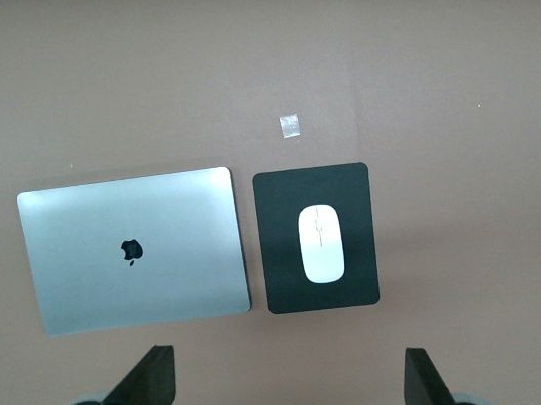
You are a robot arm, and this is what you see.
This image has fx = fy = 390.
Query: How far forward is the small white scrap located at (290, 129), measured from the fingertips along where the gripper points?
Result: Estimated 391 millimetres.
Query: Aligning with the small white scrap located at (290, 129). Lateral correction? Vertical correction?
Result: Needs 25 millimetres to the left and 139 millimetres up to point at the small white scrap located at (290, 129).
Query: Is the mouse leftward or rightward of the gripper?
Result: Right, as far as I can tell.
Query: Determine the axial distance between the fingertips and the mouse.
Result: Close to 394 millimetres.
